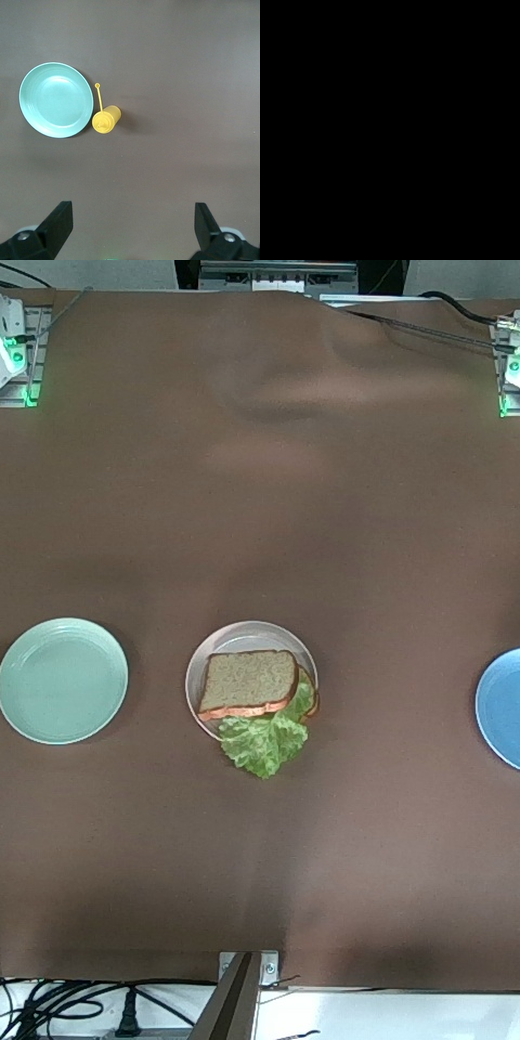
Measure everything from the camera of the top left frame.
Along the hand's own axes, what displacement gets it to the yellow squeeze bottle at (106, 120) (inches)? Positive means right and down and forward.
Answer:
[-2.9, -2.0, 10.8]
